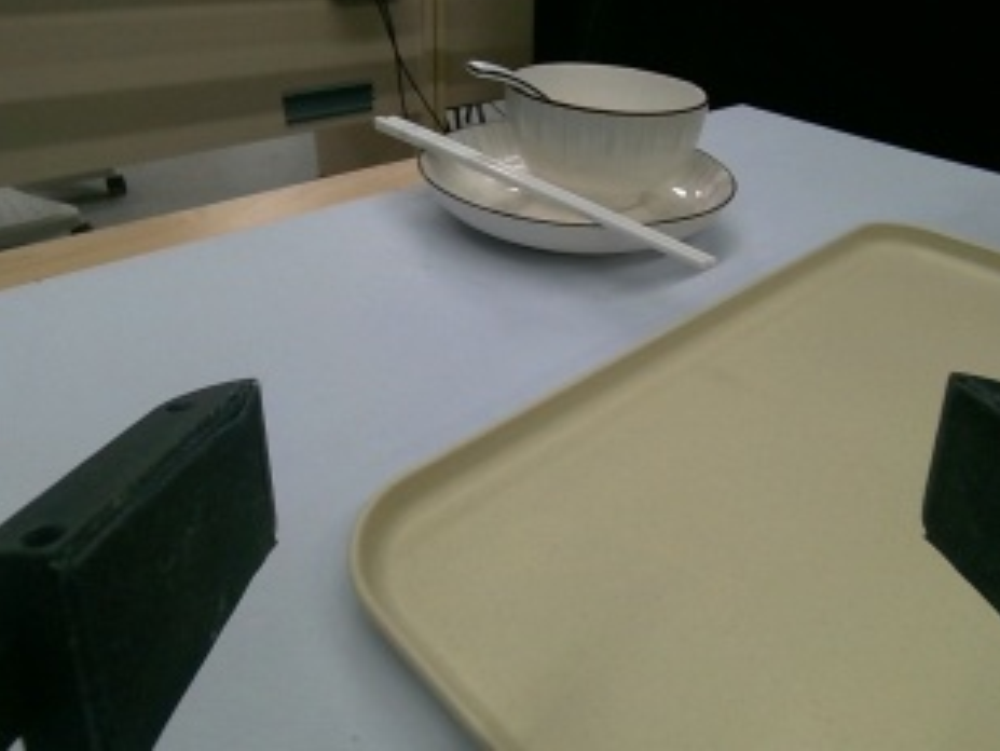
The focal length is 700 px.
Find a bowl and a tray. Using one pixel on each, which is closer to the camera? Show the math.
Bowl: at (606, 137), depth ≈ 35.8 cm
Tray: at (655, 581), depth ≈ 19.3 cm
Depths: 19.3 < 35.8
Closer: tray
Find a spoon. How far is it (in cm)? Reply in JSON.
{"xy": [483, 69], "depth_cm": 36.1}
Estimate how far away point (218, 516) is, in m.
0.077
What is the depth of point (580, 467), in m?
0.230
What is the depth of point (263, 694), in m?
0.162
